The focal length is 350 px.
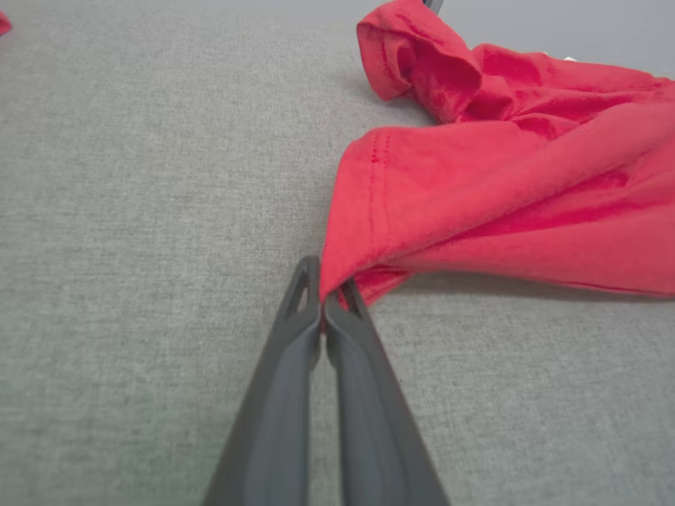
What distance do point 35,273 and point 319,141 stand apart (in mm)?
133

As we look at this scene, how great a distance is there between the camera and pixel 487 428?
0.395 feet

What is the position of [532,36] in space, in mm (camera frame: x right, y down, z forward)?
(362, -402, 618)

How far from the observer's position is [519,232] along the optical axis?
0.15 m

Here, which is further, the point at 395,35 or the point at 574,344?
the point at 395,35

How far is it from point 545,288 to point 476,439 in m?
0.08

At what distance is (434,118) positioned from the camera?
21.2 centimetres

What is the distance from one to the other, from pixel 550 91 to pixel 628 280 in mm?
132

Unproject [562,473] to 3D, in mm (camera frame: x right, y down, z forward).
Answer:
(77, 76, 118)

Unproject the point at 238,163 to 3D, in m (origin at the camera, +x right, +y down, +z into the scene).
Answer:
(-0.047, -0.042, 0.160)

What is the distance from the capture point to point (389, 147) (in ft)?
0.44

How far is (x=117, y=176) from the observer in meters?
0.14

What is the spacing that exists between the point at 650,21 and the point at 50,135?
0.92 m

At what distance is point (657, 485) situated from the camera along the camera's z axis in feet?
0.41

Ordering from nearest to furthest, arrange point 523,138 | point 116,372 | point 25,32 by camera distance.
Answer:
1. point 116,372
2. point 523,138
3. point 25,32

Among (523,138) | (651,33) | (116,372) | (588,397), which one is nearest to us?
(116,372)

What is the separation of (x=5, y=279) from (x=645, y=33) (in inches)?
37.85

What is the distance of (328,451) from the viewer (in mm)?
106

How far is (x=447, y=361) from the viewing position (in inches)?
5.09

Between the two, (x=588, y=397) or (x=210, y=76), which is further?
(x=210, y=76)

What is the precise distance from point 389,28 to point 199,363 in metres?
0.19

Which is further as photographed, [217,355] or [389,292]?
[389,292]

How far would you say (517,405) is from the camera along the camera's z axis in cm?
12.7
